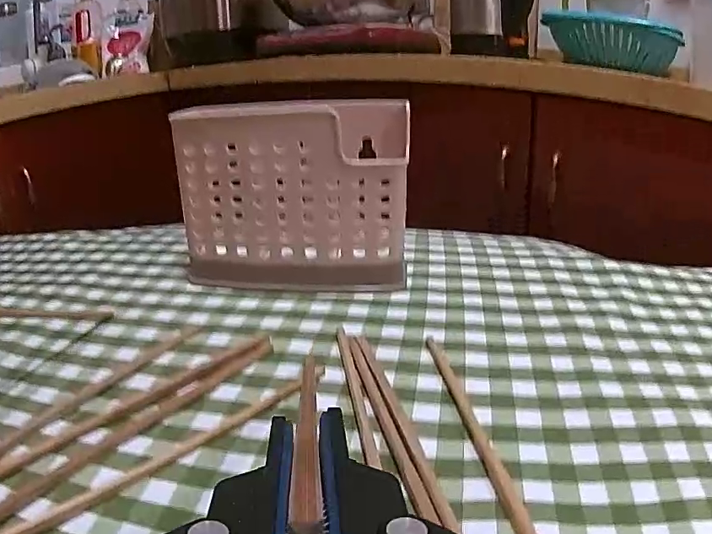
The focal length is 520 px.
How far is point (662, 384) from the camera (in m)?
0.272
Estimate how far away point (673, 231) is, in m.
0.549
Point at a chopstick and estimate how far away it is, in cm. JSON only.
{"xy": [67, 510], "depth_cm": 21.1}
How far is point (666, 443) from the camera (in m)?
0.226
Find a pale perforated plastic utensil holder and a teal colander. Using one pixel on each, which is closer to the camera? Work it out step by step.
Pale perforated plastic utensil holder: at (282, 202), depth ≈ 39.2 cm
Teal colander: at (615, 42), depth ≈ 70.3 cm
Comparison: 39.2 < 70.3
Answer: pale perforated plastic utensil holder
